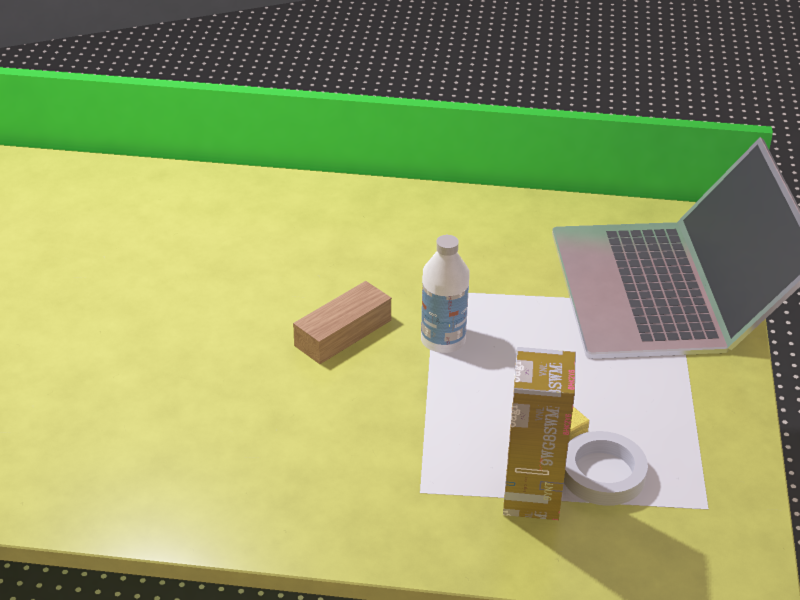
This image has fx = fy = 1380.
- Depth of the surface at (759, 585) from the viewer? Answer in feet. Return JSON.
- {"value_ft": 5.4}
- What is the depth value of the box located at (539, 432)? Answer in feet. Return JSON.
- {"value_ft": 5.3}
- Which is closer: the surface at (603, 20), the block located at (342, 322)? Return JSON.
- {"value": "block located at (342, 322)"}
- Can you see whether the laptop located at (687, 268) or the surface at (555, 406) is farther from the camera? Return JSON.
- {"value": "laptop located at (687, 268)"}
